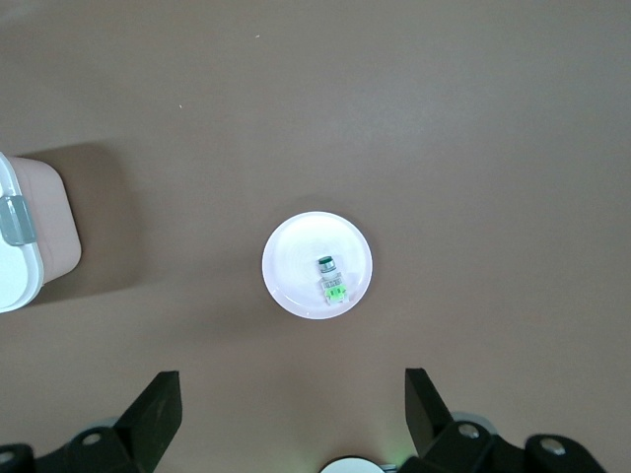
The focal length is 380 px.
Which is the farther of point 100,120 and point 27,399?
point 27,399

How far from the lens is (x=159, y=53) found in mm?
608

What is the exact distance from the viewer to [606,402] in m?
0.680

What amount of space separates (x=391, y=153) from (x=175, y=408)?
21.53 inches

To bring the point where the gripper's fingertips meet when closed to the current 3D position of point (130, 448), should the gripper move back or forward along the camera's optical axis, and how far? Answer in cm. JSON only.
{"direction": "back", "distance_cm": 5.3}

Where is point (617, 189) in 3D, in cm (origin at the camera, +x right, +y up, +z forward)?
(49.2, 7.9, 62.0)

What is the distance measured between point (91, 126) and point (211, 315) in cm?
37.8

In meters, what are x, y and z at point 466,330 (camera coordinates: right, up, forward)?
(0.261, -0.163, 0.667)

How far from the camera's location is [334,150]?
2.050 ft

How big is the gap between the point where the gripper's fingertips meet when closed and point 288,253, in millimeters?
487

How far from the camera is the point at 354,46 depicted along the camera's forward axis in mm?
598

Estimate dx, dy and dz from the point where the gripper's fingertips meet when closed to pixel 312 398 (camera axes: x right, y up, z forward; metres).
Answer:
(0.000, -0.234, 0.532)

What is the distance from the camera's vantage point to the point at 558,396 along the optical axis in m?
0.681

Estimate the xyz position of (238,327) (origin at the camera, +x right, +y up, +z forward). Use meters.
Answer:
(-0.142, -0.160, 0.679)

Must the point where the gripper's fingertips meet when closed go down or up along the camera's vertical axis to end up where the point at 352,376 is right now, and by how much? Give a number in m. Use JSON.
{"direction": "down", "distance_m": 0.191}

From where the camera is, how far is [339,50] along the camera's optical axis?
600 millimetres

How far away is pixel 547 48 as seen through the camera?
0.590 meters

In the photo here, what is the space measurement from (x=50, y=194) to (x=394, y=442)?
727mm

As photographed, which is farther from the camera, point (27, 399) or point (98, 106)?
point (27, 399)

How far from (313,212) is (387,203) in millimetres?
126

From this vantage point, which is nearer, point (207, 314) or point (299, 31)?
point (299, 31)

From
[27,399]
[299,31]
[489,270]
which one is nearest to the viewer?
[299,31]

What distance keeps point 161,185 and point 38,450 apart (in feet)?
1.889

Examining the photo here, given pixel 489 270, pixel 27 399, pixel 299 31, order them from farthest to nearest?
pixel 27 399
pixel 489 270
pixel 299 31

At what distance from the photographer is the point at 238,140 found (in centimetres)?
62.7

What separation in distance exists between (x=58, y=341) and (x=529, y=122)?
0.903 meters

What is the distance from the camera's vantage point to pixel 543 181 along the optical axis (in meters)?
0.622
